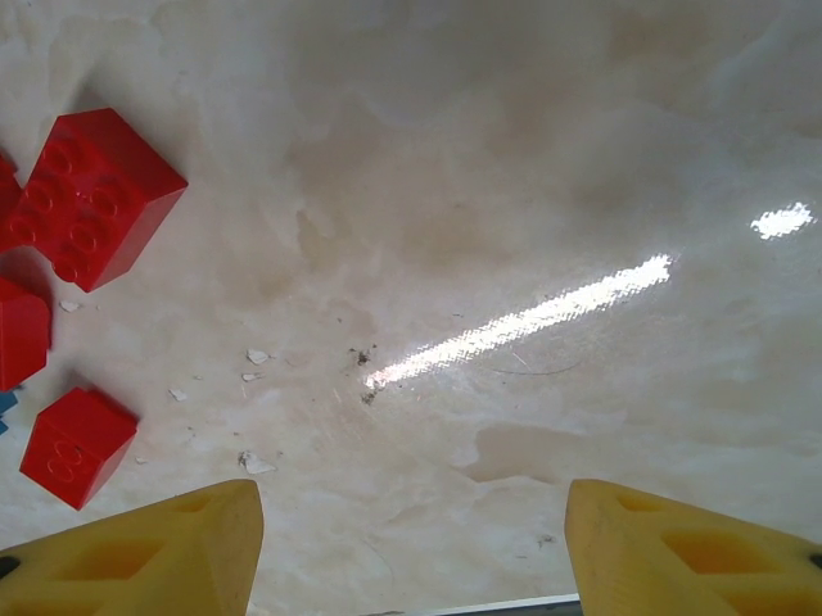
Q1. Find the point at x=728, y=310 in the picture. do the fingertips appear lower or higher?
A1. In the picture, the fingertips appear lower than the point at x=728, y=310.

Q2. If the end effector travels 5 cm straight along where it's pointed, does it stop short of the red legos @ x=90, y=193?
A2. yep

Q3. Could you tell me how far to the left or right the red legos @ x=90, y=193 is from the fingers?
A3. The lateral move that lines the hand up with the red legos @ x=90, y=193 is 9.2 cm to the left.

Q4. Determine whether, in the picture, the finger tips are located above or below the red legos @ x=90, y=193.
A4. In the picture, the finger tips are below the red legos @ x=90, y=193.

